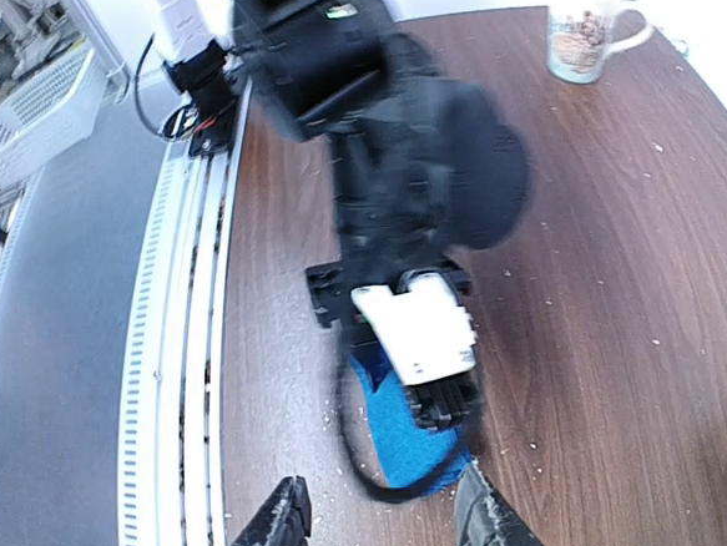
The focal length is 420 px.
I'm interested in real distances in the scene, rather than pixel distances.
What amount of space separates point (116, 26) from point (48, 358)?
0.600m

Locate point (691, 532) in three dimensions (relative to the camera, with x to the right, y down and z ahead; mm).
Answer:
(275, 222, 233)

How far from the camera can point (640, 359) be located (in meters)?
0.315

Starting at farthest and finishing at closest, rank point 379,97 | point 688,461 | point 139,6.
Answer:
1. point 139,6
2. point 688,461
3. point 379,97

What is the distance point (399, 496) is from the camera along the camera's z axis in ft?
1.014

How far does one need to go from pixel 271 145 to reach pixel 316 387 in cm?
32.0

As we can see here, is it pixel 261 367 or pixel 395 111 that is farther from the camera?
pixel 261 367

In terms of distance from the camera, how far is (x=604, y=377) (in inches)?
12.50

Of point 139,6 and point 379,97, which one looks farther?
point 139,6

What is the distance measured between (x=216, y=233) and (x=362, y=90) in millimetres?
321

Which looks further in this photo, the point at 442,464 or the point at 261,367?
the point at 261,367

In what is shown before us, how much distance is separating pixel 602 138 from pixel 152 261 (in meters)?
0.563

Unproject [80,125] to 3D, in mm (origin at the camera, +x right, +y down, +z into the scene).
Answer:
(-515, -266, 617)

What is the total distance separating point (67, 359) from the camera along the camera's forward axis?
43.2 cm

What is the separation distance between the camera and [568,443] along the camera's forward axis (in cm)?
30.0

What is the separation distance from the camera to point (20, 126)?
728 mm

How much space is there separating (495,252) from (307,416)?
232mm

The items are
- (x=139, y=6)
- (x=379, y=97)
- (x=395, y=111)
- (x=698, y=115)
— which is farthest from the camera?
(x=139, y=6)

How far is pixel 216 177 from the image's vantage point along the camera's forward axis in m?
0.518

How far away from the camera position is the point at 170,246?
0.477m

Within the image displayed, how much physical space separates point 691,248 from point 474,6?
0.538m

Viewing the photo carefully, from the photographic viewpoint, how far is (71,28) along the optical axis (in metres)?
0.971

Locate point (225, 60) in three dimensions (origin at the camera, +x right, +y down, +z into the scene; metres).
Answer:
(-0.187, -0.284, 0.499)
